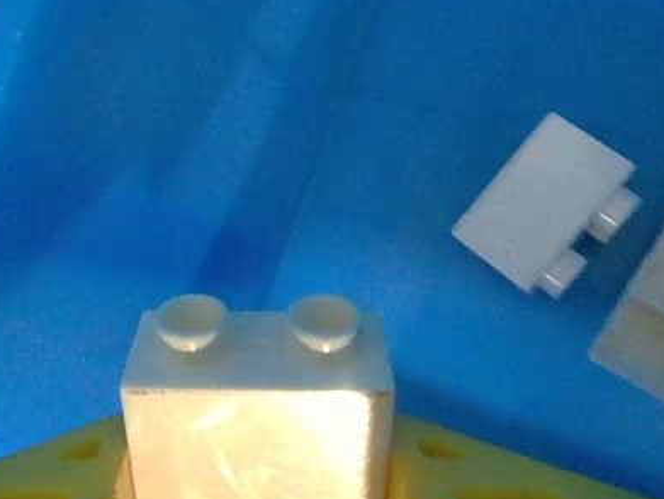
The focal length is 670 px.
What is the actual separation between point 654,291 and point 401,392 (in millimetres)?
64

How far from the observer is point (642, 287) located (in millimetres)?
139

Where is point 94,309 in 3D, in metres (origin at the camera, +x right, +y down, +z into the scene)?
(-0.042, 0.011, 0.116)

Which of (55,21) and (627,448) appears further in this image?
(627,448)

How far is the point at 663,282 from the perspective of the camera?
138 mm

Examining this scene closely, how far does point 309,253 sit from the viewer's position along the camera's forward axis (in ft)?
0.602

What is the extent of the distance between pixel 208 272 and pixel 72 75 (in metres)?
0.065

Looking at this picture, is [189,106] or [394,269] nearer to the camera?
[189,106]

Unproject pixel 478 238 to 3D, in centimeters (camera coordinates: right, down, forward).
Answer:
(2.9, -0.2, 13.9)

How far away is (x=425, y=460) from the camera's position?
0.078 metres

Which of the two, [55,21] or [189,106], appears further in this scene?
[189,106]

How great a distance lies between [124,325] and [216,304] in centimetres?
5.1

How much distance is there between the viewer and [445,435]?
0.086 metres

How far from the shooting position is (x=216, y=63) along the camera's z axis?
126 millimetres

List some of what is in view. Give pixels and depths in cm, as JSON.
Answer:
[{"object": "white brick", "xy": [257, 470], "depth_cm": 8.0}]

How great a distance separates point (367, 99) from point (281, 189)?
37 mm

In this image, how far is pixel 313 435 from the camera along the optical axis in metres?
0.079

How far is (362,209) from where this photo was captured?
0.181m
